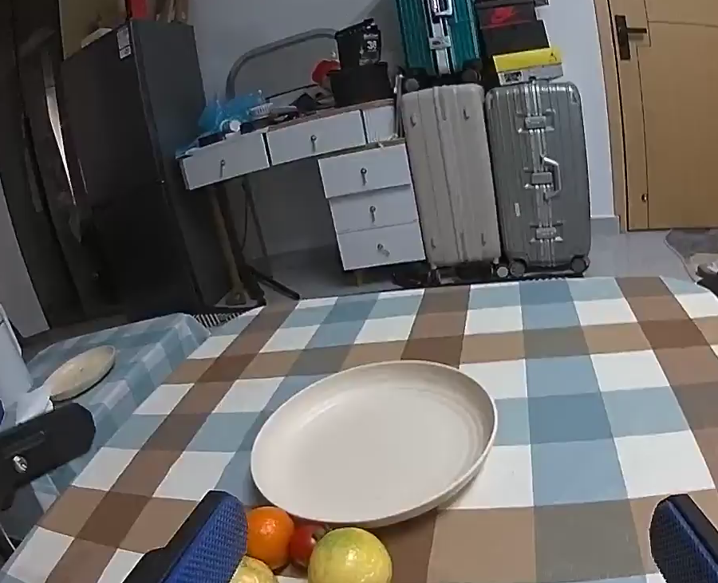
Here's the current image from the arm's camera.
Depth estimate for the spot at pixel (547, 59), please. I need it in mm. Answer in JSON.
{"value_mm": 1624}
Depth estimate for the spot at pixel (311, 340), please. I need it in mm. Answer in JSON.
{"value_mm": 617}
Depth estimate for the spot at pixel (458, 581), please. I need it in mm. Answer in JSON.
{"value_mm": 246}
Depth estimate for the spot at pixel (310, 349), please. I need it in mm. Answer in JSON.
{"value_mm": 590}
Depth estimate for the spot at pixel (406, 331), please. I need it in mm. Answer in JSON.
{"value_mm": 578}
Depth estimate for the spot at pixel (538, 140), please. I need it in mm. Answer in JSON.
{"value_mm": 1617}
